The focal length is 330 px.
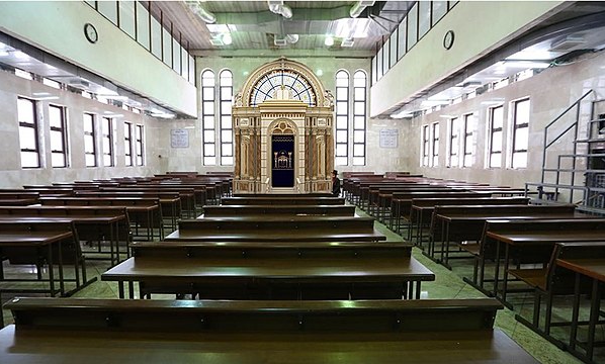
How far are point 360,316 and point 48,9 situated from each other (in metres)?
7.80

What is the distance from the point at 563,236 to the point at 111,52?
945cm

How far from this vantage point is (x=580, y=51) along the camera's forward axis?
5991 millimetres

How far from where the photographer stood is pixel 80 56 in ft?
22.6

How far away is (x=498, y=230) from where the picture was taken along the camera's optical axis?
3161 millimetres

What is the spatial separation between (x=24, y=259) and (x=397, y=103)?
1045cm

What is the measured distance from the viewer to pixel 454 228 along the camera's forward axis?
3.99 meters

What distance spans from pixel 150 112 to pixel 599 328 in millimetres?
13884

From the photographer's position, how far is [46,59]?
623cm

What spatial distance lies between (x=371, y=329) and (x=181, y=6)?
11.6 m

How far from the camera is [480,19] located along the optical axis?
6.30m

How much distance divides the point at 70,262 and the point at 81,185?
5.03m

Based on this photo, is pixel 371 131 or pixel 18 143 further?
pixel 371 131

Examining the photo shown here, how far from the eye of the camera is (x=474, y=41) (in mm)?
6453

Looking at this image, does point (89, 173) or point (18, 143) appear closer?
point (18, 143)

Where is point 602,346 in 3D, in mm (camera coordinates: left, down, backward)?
(-2024, 1109, -2197)

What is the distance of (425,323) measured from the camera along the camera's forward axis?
1.27 meters

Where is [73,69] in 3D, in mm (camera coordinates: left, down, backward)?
(4875, -2400, -6942)

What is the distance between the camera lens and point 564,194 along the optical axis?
6331 millimetres

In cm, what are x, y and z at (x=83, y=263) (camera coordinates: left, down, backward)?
(228, 85, -340)

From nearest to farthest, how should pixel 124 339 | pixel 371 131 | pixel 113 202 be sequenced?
pixel 124 339, pixel 113 202, pixel 371 131

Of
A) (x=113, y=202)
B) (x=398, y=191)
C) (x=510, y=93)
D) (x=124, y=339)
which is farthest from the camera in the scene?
(x=510, y=93)

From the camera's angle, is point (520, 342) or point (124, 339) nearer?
point (124, 339)
